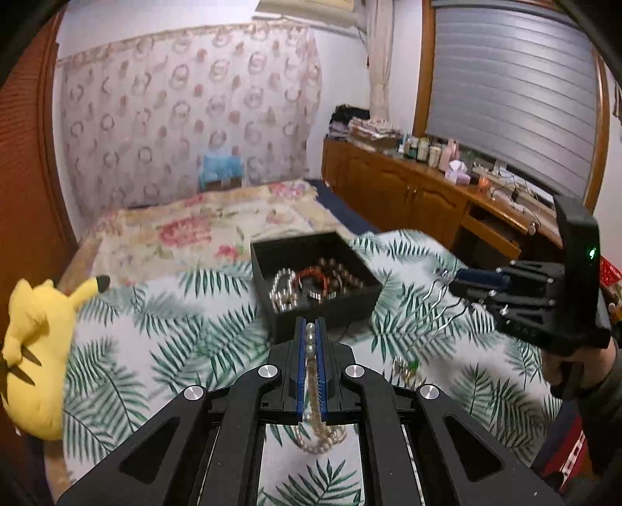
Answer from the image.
Query: Between the spot at 374,394 and the spot at 144,208, which is at greater depth?
(A) the spot at 374,394 (B) the spot at 144,208
Result: B
Query: Between the spot at 432,228 and the spot at 344,228, which is at greater depth?
(A) the spot at 344,228 (B) the spot at 432,228
Result: B
Query: Between the spot at 382,83 and the spot at 335,238, which is at greater depth?
(A) the spot at 335,238 (B) the spot at 382,83
Result: B
